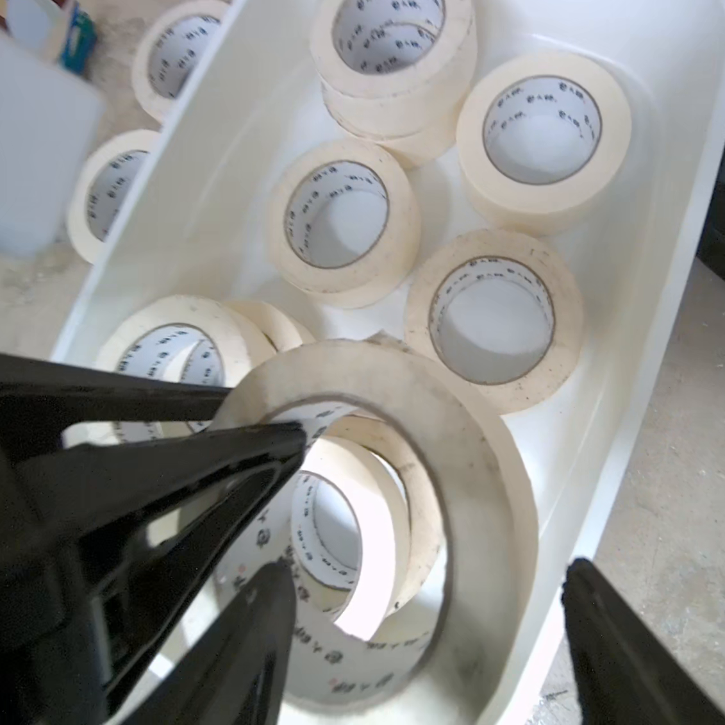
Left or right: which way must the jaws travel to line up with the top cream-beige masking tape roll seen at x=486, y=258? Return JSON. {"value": "right"}
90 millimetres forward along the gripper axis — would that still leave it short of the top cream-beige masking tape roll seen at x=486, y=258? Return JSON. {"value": true}
